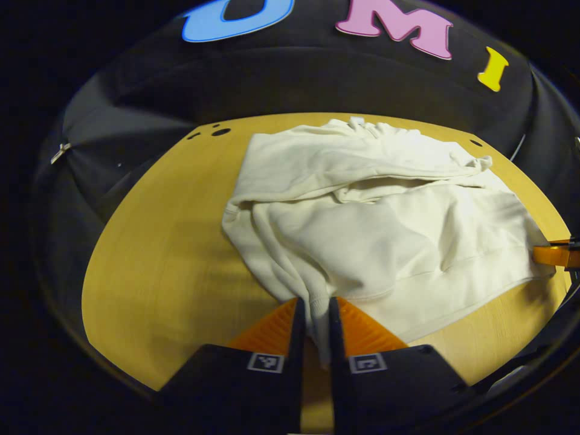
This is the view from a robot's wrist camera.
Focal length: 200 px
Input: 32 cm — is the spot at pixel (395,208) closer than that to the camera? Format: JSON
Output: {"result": true}
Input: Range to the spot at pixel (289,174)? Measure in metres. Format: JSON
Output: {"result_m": 0.229}
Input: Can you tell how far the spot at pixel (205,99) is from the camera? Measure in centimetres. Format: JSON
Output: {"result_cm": 43.7}
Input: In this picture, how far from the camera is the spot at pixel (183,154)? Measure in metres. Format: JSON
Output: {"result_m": 0.397}
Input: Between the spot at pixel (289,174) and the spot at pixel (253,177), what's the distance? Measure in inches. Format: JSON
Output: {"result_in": 1.9}
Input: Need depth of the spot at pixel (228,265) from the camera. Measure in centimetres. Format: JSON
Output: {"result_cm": 17.1}
